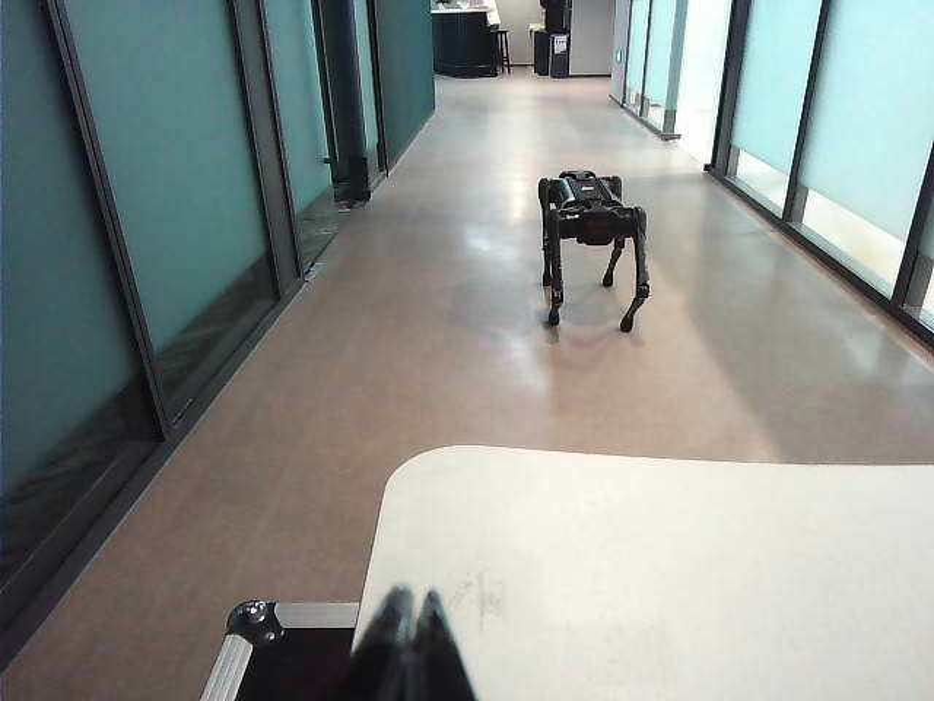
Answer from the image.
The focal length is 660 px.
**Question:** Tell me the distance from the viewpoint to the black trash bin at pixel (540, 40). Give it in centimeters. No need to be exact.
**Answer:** 708

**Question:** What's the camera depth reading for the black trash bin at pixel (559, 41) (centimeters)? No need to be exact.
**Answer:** 699

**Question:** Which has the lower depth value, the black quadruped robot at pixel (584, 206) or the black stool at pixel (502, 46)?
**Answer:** black quadruped robot

